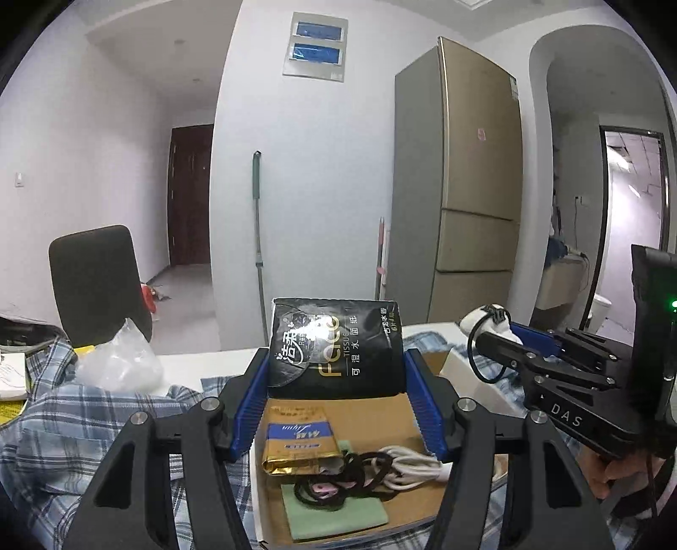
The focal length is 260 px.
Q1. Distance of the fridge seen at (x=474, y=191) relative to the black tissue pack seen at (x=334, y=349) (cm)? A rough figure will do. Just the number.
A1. 107

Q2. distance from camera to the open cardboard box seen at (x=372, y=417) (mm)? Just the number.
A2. 246

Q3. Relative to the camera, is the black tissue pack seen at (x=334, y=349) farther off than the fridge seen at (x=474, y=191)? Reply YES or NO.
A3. NO.

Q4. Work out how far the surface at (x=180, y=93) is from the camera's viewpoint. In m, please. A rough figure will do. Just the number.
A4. 2.17

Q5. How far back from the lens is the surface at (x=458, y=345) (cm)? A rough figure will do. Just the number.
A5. 38

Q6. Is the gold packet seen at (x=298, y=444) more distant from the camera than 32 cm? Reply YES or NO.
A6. NO.

